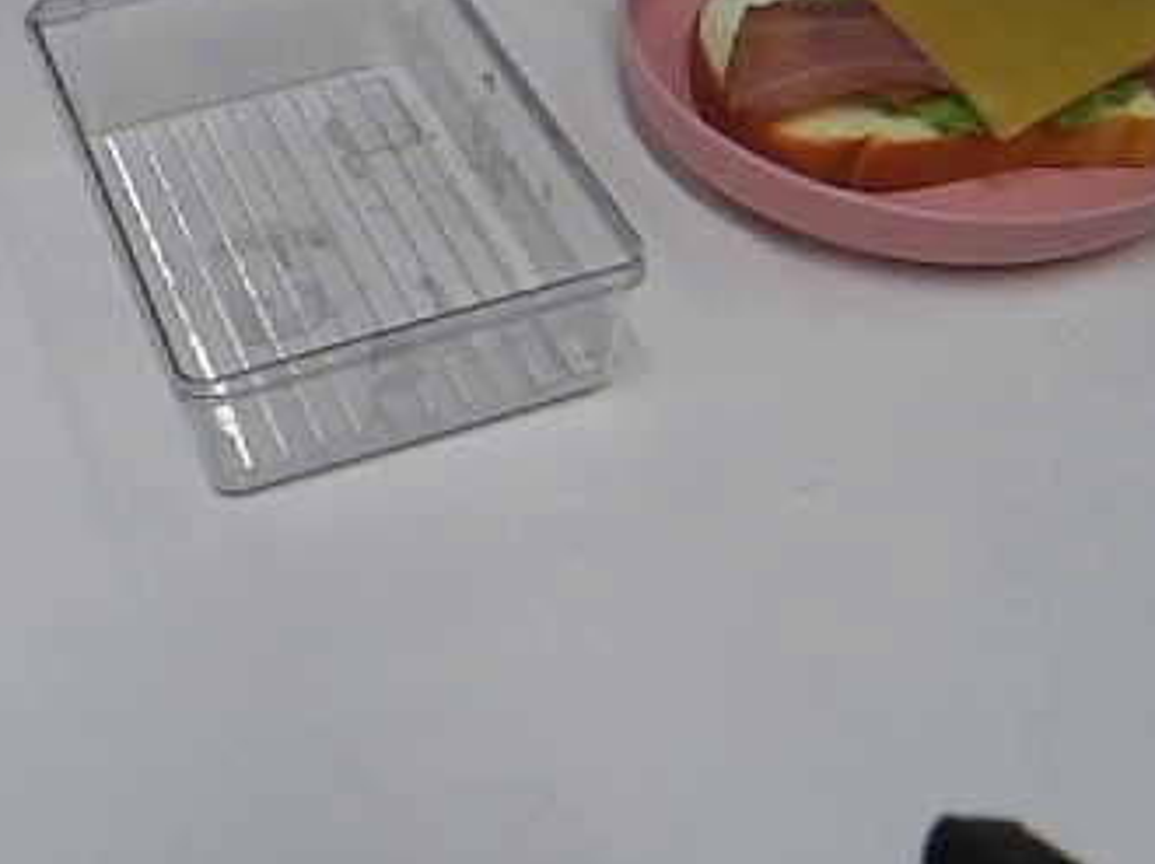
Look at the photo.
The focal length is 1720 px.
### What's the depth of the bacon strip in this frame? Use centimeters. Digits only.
54.2

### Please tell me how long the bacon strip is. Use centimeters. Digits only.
5.7

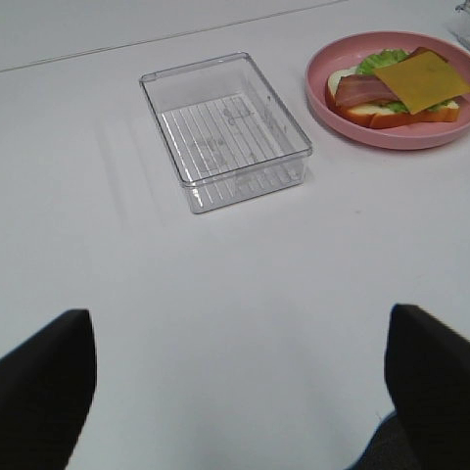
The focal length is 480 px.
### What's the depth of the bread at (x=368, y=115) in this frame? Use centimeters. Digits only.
53.3

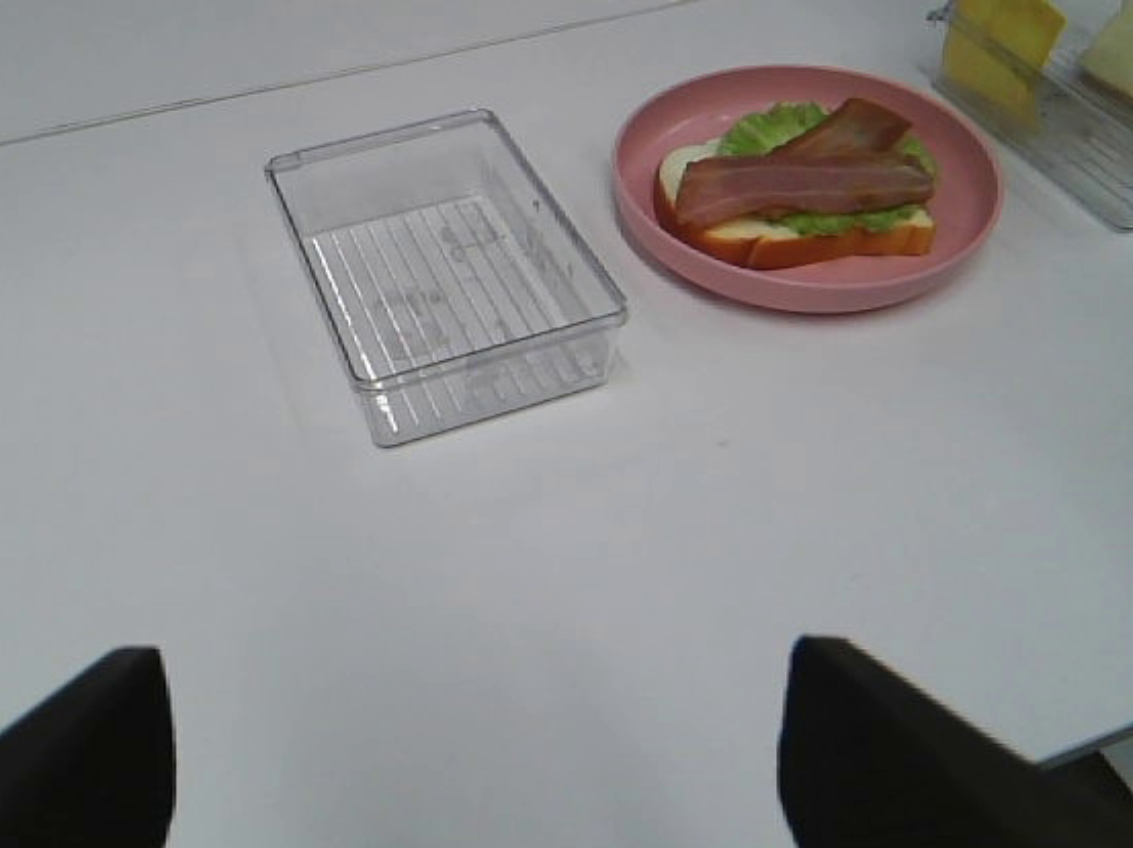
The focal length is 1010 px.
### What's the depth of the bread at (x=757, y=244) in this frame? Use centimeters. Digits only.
53.2

